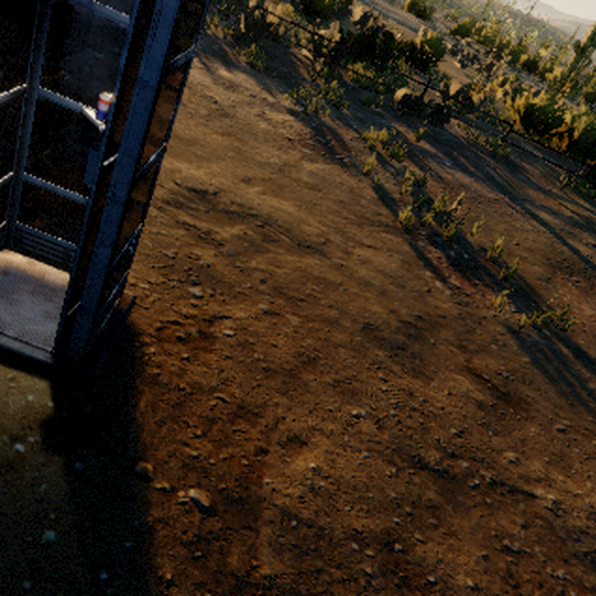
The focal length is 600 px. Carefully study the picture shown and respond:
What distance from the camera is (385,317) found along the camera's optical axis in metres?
6.60

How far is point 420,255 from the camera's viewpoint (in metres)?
8.91

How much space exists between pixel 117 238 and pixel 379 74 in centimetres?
1762

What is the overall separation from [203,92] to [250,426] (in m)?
8.51

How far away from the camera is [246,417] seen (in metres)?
4.29

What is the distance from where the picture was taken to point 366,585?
3.43 meters

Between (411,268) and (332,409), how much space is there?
388 cm

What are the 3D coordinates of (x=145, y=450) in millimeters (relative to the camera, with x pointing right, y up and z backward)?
(-959, -958, -3564)

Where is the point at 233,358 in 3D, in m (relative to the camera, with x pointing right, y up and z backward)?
(-0.55, -0.51, -4.83)

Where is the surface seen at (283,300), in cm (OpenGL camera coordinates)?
(-17, -5, -601)

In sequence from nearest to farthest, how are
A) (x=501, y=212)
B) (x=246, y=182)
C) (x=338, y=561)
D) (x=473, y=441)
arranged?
(x=338, y=561) < (x=473, y=441) < (x=246, y=182) < (x=501, y=212)

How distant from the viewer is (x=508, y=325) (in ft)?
26.1

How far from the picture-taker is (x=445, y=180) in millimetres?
13313

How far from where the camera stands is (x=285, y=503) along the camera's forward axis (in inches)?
145

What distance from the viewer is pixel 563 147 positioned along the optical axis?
2532 centimetres

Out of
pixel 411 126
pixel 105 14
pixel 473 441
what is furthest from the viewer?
pixel 411 126

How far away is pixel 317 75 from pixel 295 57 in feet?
9.35

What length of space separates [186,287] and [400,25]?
48051 mm

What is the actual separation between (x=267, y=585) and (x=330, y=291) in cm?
386

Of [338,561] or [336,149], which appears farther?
[336,149]

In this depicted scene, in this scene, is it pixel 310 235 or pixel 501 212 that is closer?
pixel 310 235

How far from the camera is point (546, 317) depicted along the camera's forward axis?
8.13m

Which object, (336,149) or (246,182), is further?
(336,149)
